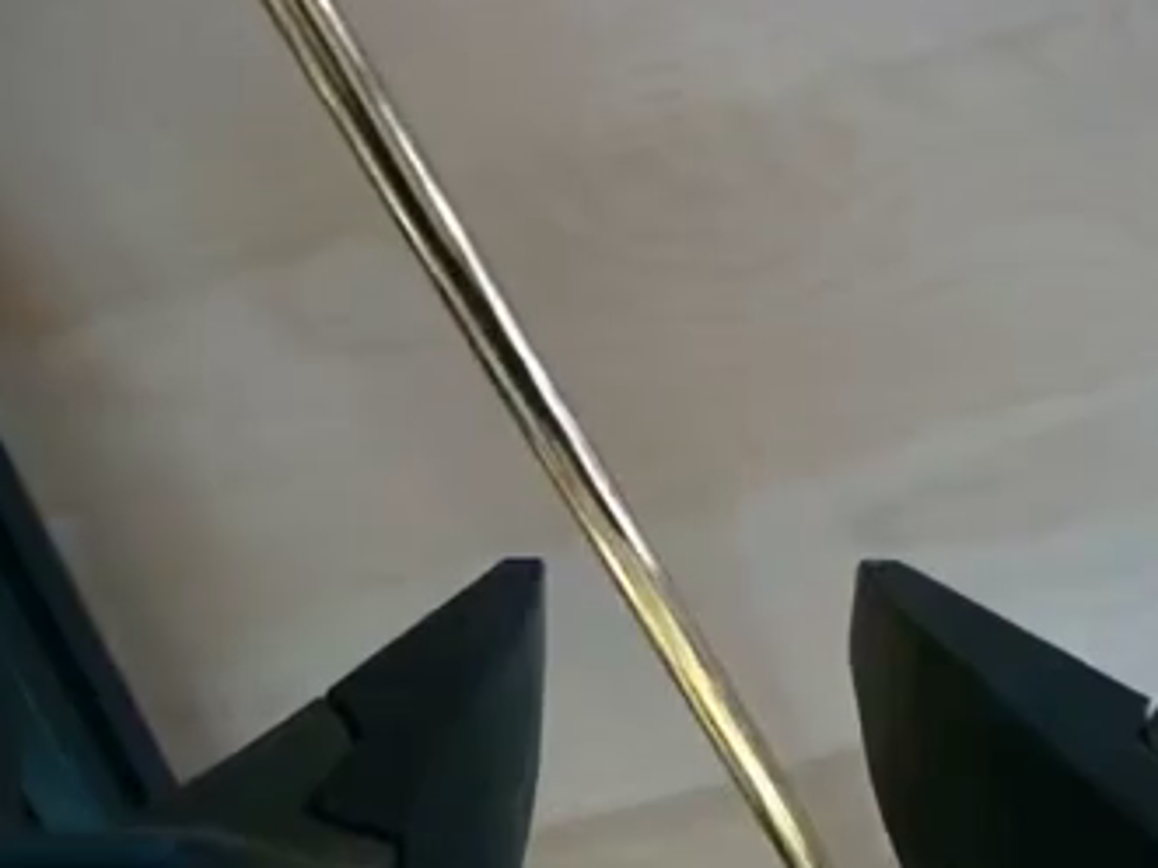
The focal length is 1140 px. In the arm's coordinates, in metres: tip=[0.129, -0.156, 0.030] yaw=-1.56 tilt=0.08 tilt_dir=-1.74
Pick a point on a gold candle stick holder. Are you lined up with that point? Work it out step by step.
Gold candle stick holder: at (477, 327)
Going straight down, the gripper lands at: (645, 441)
Gap right in the image: about -0.021 m
Gap up in the image: about 0.016 m
Image right, in the arm's axes = (cos(yaw), sin(yaw)) = (cos(-1.56), sin(-1.56)) = (0.011, -1.000)
Image up, in the arm's axes = (-sin(yaw), cos(yaw)) = (1.000, 0.011)
Move = gap right * image right + gap up * image up = -0.021 * (0.011, -1.000) + 0.016 * (1.000, 0.011) = (0.016, 0.021) m
Target = tip + move = (0.129, -0.156) + (0.016, 0.021) = (0.145, -0.135) m
Length of the move = sqrt(0.016^2 + 0.021^2) = 0.026 m
Lined up (within 0.02 m)? 0.026 >= 0.02, so no
